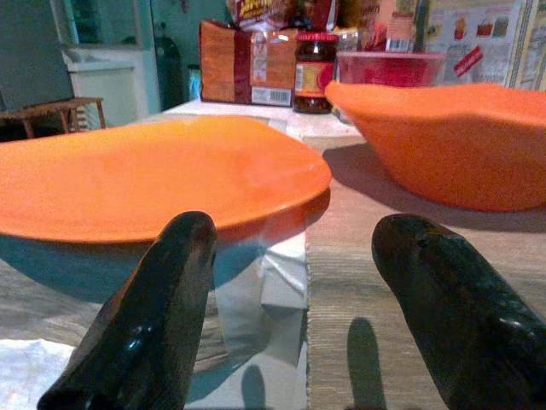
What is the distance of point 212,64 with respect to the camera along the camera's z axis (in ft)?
1.830

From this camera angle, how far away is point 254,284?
0.174m

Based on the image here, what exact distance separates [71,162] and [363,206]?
0.667 feet

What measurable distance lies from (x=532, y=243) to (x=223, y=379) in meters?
0.206

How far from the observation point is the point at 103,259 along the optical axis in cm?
17.1

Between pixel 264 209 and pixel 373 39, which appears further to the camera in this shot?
pixel 373 39

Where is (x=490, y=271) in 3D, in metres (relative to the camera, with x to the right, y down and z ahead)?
(0.043, 0.014, 0.069)

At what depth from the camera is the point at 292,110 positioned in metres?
0.545

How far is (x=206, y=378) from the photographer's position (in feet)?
0.804

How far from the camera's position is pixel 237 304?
7.11 inches

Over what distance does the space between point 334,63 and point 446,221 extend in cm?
37.1

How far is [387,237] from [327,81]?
0.441 m

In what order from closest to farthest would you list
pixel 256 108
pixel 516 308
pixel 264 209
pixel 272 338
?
pixel 516 308 → pixel 264 209 → pixel 272 338 → pixel 256 108

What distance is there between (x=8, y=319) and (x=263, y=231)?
0.572ft

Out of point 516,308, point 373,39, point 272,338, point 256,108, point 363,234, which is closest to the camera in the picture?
point 516,308

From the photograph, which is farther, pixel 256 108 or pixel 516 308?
pixel 256 108

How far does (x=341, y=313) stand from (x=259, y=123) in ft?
0.683

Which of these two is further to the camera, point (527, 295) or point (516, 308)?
point (527, 295)

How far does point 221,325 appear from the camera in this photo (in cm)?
18.9

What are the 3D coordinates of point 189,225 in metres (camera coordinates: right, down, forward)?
(-0.022, 0.006, 0.090)

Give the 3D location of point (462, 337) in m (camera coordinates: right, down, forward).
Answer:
(0.035, 0.025, 0.065)

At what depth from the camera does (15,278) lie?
19.2cm

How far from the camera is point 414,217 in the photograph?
9.4 centimetres
